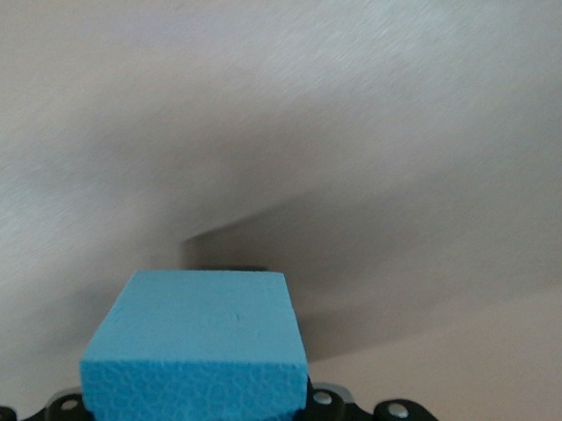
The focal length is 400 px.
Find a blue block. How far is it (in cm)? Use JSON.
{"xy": [195, 363], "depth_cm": 9.9}
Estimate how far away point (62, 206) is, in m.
0.18
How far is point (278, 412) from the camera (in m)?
0.10
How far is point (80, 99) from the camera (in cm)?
16.2
